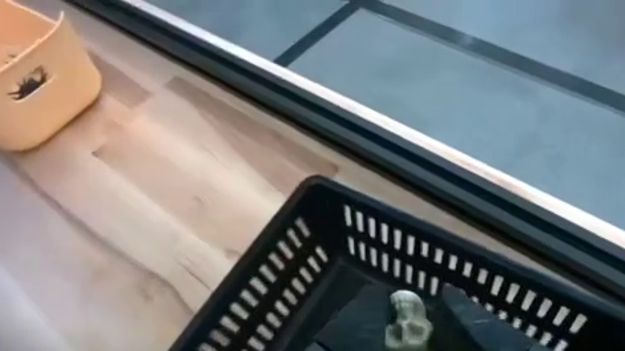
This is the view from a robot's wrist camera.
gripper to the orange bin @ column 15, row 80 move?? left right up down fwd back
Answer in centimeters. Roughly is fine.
left 24 cm, up 5 cm, forward 19 cm
